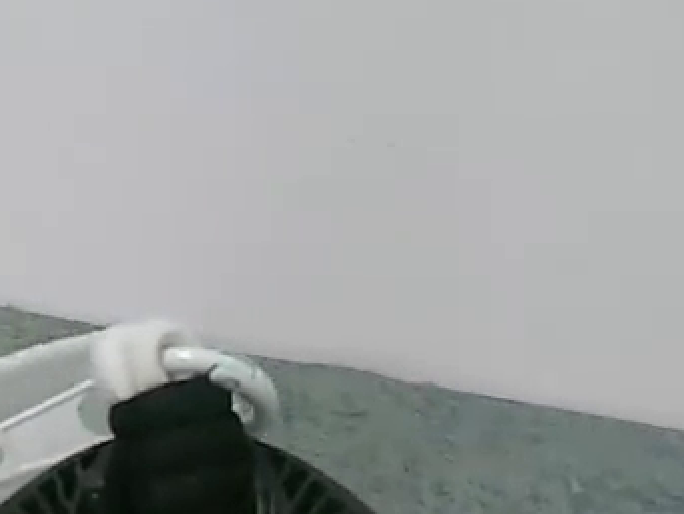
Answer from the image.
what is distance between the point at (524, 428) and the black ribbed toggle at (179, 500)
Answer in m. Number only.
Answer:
0.369
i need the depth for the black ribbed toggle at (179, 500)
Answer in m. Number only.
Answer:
0.115
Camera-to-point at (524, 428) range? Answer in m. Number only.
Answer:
0.463
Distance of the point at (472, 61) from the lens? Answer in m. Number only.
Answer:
0.418
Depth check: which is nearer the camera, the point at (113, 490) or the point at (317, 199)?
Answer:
point at (113, 490)
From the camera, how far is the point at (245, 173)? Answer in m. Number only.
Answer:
0.436
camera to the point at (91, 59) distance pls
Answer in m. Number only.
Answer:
0.407
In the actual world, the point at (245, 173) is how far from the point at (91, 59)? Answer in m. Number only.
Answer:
0.089
